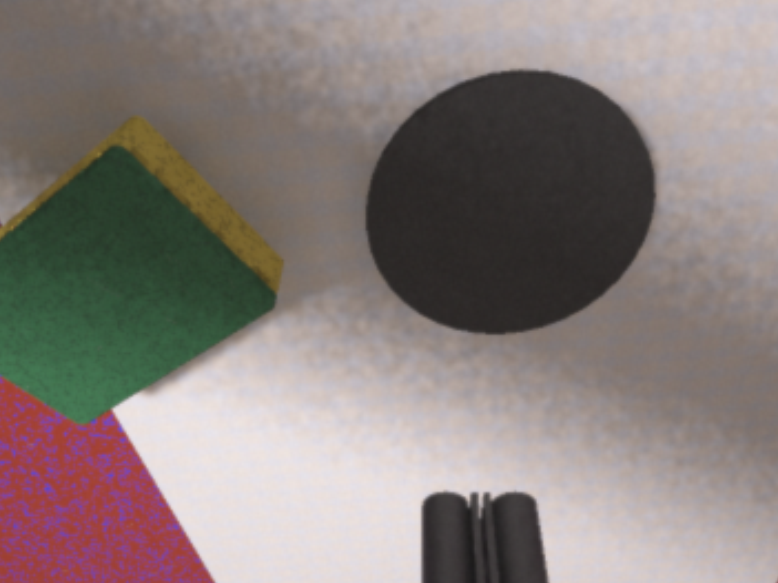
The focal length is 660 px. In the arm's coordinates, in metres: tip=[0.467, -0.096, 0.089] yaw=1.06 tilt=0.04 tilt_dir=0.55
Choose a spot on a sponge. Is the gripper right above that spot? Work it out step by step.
Sponge: pixel (107, 278)
Spot straight below the gripper: (446, 240)
Offset right in the picture ≈ -0.097 m
Offset up in the picture ≈ 0.002 m
Picture right, in the arm's axes = (cos(yaw), sin(yaw)) = (cos(1.06), sin(1.06)) = (0.489, 0.872)
Picture up, in the arm's axes = (-sin(yaw), cos(yaw)) = (-0.872, 0.489)
Move = offset right * picture right + offset up * picture up = -0.097 * (0.489, 0.872) + 0.002 * (-0.872, 0.489) = (-0.049, -0.084) m
New position = tip + move = (0.467, -0.096) + (-0.049, -0.084) = (0.418, -0.180) m
Length of the move = sqrt((-0.049)^2 + (-0.084)^2) = 0.097 m
Lined up (within 0.02 m)? 0.097 >= 0.02, so no
